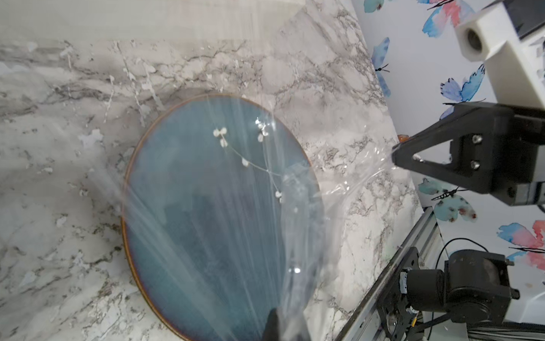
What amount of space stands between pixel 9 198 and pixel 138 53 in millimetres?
140

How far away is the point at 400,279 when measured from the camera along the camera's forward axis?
43.1 centimetres

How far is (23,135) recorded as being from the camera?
0.166 metres

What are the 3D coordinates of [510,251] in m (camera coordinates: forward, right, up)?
(0.603, 0.582, -0.184)

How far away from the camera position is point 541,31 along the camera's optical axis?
16.8 cm

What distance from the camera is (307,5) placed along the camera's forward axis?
475mm

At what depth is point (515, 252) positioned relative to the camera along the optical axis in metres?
0.598

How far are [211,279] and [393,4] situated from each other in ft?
2.351

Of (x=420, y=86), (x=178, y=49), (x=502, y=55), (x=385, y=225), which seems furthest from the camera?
(x=420, y=86)

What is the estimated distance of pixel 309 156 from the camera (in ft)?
1.210

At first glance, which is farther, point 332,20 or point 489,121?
point 332,20

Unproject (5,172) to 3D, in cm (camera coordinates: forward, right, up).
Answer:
(15.7, -15.9, -0.1)

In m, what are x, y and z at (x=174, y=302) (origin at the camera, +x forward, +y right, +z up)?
(0.181, -0.069, -0.087)

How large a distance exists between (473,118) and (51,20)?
30.4cm

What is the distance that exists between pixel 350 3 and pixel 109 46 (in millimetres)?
609

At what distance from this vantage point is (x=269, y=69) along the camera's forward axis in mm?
352

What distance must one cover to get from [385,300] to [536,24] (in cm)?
35.8

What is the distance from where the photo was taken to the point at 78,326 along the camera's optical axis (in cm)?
16.2

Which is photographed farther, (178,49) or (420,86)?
(420,86)

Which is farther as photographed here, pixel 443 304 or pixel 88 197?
pixel 443 304

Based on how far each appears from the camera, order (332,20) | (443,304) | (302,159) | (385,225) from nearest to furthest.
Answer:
(302,159)
(443,304)
(385,225)
(332,20)

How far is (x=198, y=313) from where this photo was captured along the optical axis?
19.3cm

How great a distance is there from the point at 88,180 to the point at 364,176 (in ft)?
1.349
